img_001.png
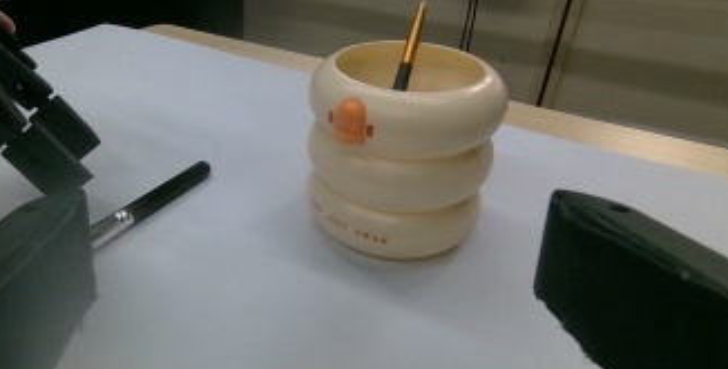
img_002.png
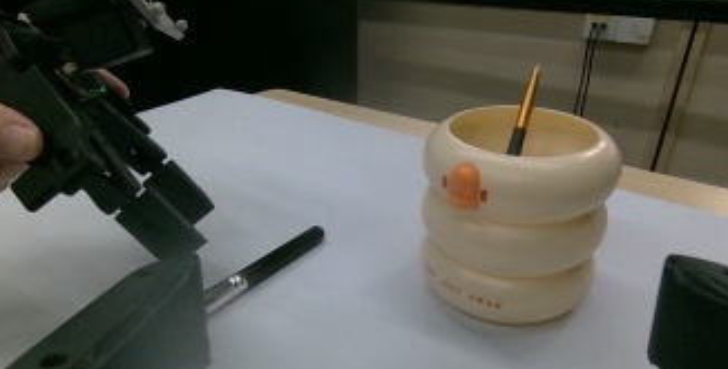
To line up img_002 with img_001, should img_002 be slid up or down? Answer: Up.
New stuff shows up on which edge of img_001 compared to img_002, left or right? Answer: Right.
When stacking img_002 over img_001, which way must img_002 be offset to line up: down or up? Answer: Up.
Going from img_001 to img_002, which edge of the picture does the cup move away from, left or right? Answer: Left.
